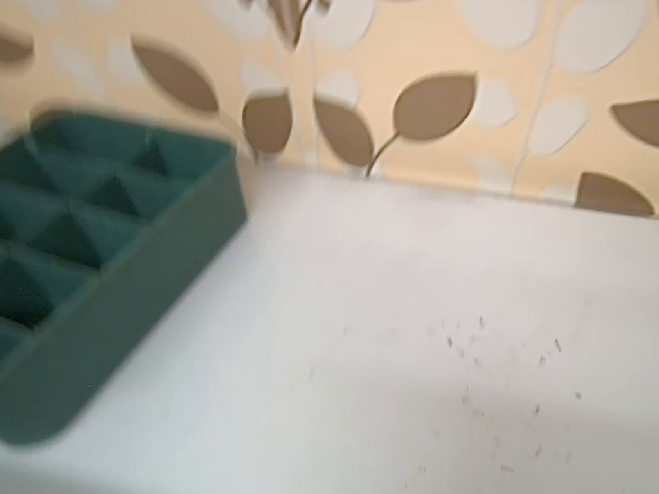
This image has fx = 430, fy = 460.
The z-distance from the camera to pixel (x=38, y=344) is 33.0 centimeters.
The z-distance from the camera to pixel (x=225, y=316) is 43.2 centimeters.
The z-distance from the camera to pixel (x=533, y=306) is 38.4 centimeters.
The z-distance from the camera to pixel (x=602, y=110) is 43.4 centimeters.
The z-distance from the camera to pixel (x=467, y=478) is 28.6 centimeters.
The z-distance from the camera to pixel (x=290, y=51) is 53.7 centimeters.
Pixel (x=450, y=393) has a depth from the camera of 33.6 centimeters.
